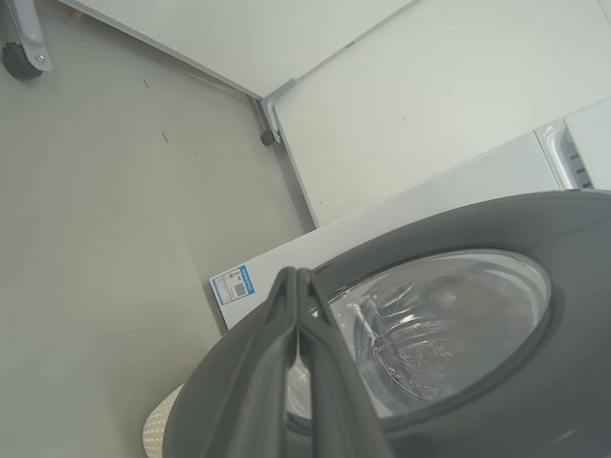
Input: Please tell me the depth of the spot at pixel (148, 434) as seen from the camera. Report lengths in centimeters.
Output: The spot at pixel (148, 434) sits about 47.4 cm away.
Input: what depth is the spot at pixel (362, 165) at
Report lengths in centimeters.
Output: Looks like 112.7 cm.
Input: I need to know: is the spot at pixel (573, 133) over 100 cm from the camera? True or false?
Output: false
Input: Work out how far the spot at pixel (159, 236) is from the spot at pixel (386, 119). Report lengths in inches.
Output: 32.5 in or so.
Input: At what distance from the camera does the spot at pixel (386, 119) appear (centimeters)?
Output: Its depth is about 108.3 cm.
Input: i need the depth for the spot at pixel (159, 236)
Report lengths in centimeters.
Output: Looks like 64.8 cm.
